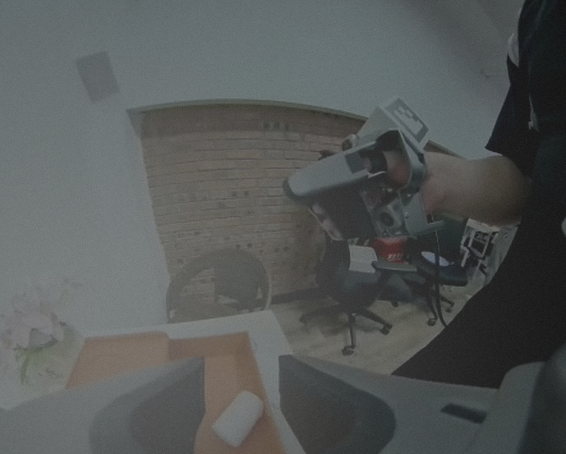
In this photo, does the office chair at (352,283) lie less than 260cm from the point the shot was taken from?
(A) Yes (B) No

(A) Yes

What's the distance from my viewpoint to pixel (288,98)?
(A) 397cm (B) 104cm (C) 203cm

(B) 104cm

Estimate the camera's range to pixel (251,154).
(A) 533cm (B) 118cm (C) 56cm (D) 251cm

(B) 118cm

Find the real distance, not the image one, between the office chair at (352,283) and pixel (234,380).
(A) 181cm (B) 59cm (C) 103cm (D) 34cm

(C) 103cm

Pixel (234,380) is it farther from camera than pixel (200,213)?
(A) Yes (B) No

(B) No

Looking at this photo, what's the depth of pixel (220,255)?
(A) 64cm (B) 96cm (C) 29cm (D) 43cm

(B) 96cm

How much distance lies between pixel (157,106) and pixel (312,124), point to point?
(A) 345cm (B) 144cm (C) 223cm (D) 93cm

(D) 93cm

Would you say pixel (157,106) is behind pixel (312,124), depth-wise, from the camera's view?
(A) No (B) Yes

(A) No

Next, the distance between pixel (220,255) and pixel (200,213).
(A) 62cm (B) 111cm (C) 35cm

(C) 35cm

